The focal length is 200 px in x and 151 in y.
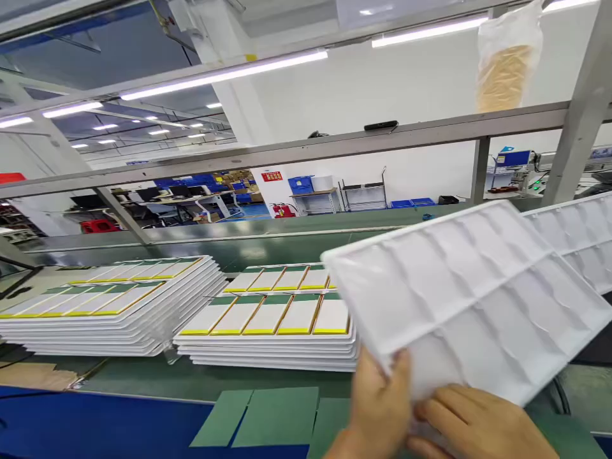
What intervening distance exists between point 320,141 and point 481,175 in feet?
2.59

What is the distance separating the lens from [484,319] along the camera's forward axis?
19.7 centimetres

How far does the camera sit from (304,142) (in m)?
0.53

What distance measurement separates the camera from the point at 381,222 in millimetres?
1655

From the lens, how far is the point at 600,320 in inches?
7.87

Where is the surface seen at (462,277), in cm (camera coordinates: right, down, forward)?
(19.9, 8.3, 21.7)

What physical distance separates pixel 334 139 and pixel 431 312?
53.1 cm

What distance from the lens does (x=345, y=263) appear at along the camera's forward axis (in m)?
0.20

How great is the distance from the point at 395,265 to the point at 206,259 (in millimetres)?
715

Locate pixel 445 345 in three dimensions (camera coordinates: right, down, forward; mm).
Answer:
(149, 167, 186)

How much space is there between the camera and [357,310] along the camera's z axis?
193 millimetres

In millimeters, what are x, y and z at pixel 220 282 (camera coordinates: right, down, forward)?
(-287, 249, 804)

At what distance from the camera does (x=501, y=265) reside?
0.23 meters

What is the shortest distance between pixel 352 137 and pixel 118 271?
3.096ft

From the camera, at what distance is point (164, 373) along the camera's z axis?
2.004ft

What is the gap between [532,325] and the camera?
0.650ft
